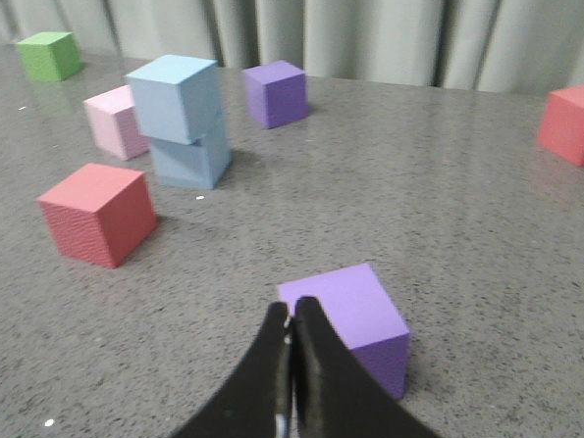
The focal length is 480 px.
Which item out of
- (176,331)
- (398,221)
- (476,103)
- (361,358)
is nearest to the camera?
(361,358)

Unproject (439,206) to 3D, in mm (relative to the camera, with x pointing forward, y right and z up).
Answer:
(458, 139, 12)

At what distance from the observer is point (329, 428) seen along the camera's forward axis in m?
0.067

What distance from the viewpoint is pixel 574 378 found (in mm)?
307

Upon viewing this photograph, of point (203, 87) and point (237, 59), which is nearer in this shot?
point (203, 87)

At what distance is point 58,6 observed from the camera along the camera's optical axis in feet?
2.828

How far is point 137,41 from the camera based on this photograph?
33.35 inches

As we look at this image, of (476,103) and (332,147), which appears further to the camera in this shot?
(476,103)

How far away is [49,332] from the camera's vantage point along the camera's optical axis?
361 millimetres

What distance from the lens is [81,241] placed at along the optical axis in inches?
16.05

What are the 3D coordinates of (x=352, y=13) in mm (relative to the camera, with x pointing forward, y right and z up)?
(698, 88, 300)

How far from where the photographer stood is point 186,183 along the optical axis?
505 millimetres

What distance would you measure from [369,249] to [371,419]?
0.350 m

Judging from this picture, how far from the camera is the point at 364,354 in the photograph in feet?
0.873

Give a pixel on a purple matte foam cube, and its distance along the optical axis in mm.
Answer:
(345, 318), 277 mm

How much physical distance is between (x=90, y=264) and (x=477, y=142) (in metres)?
0.423

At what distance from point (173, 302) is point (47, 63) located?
579 mm

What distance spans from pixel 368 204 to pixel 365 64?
0.350m
